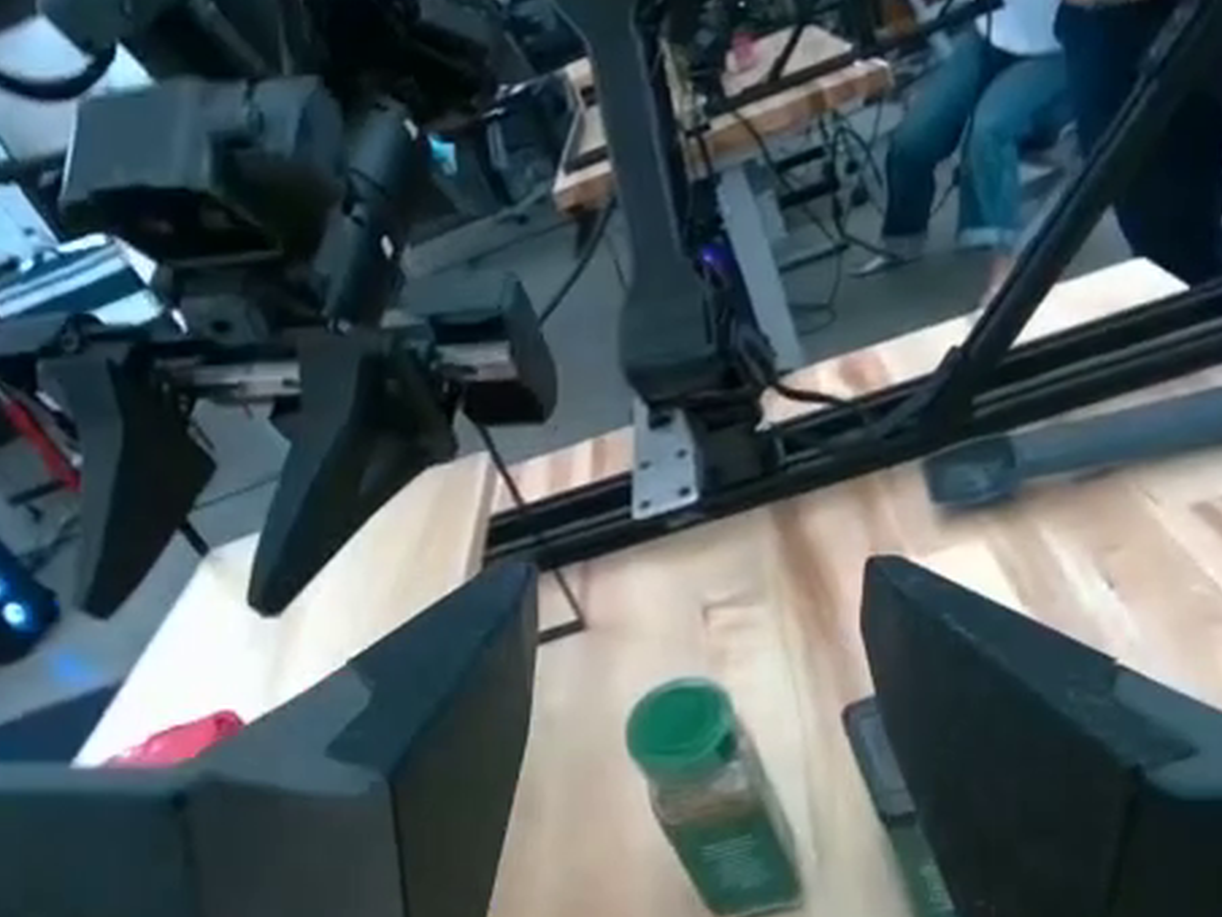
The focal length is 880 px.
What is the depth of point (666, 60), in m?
0.55
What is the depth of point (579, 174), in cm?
203.3
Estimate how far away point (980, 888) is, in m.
0.08
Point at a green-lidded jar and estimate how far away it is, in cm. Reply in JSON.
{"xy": [690, 745], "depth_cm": 33.7}
